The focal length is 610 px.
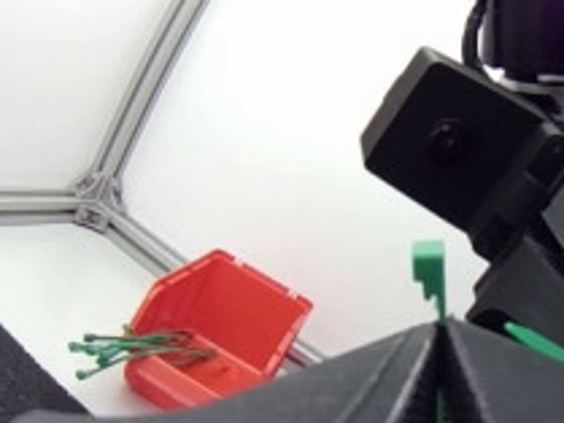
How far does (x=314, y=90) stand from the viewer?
85.8 centimetres

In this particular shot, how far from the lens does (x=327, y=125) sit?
852 millimetres

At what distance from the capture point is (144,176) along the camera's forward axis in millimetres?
971

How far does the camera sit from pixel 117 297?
2.621ft

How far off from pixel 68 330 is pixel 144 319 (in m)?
0.131

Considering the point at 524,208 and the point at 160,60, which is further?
the point at 160,60

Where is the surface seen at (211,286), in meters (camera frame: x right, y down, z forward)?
(-0.091, 0.095, 0.769)

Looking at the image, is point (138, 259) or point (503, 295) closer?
point (503, 295)

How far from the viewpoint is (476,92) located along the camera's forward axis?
0.592 feet

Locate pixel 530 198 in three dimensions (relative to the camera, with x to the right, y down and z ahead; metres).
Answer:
(0.075, -0.004, 0.174)

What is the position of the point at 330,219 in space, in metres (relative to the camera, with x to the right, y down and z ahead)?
(0.067, 0.011, 0.854)

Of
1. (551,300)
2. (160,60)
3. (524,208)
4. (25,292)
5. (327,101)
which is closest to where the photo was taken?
(551,300)

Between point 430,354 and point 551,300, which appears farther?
point 551,300

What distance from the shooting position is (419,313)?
0.809 meters

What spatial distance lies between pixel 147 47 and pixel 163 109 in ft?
0.331

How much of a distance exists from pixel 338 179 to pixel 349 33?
207 millimetres

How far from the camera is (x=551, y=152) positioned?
17.2cm

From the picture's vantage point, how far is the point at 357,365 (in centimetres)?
7.9

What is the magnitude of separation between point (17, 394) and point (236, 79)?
56.7 centimetres

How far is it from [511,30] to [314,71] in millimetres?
638

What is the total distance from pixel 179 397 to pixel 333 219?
1.225ft

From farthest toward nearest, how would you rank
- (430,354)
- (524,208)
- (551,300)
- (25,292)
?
(25,292) → (524,208) → (551,300) → (430,354)

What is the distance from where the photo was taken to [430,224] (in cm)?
80.0
